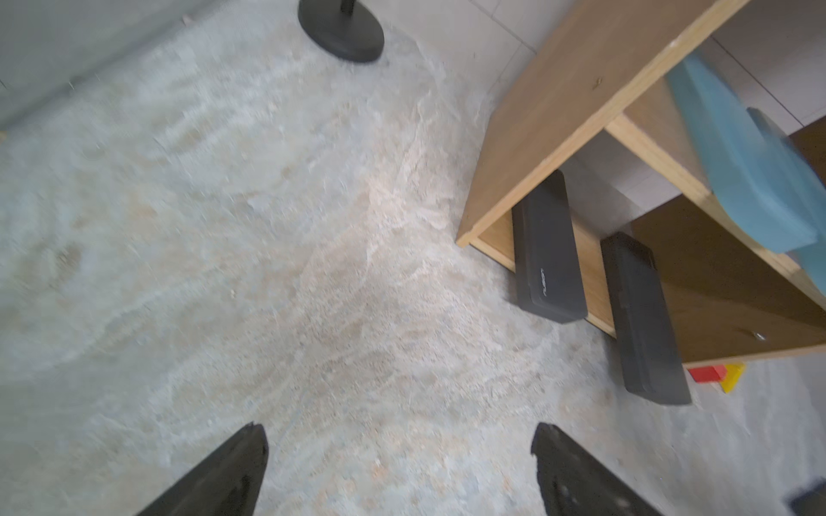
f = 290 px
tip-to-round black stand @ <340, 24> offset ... left: 8 cm, up: 18 cm and forward: 38 cm
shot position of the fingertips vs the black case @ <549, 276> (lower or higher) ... lower
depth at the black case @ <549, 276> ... 29 cm
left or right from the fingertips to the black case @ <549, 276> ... right
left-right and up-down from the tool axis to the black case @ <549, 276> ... right: 15 cm and down: 5 cm
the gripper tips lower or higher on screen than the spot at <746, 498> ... higher
